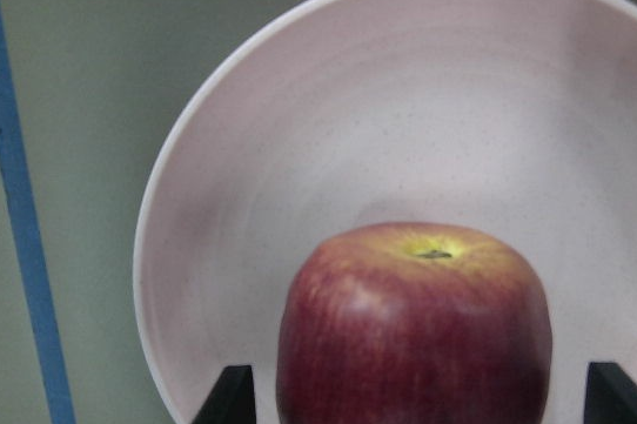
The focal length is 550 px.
Which way should I jog the tool to line it up with the plate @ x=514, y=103, left or right? Tell me briefly. Right, as far as I can tell.
Along the tool's pointing axis, how far past the tip is the plate? Tell me briefly. Estimated 25 millimeters.
Give the two-axis move, ignoring depth, that centers the gripper on the apple. Answer in a sentence. I'd say 3 millimeters left and 24 millimeters up.
How much do I need to move up or down, in my own frame, to center the gripper on the plate? Answer in a sentence. You need 78 millimeters up.
